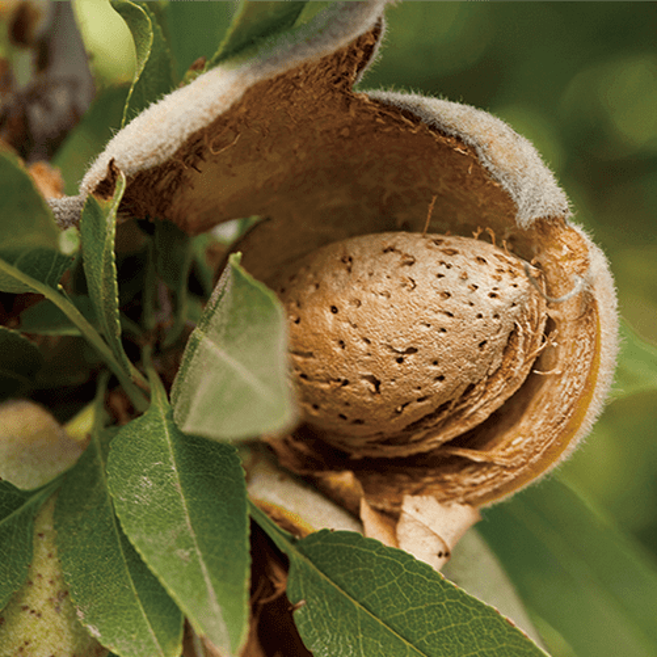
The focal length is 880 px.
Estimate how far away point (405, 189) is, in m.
0.095
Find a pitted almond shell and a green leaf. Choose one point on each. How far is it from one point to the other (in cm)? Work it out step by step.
Pitted almond shell: at (407, 338), depth ≈ 8.6 cm
Green leaf: at (186, 518), depth ≈ 7.4 cm
Gap across the image ≈ 2.5 cm
Depth gap = 8.6 - 7.4 = 1.2 cm
Straight-line distance = √(gap across the image² + depth gap²) = √(2.5² + 1.2²) = 2.8 cm
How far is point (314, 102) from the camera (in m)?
0.083
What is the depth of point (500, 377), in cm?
9.0
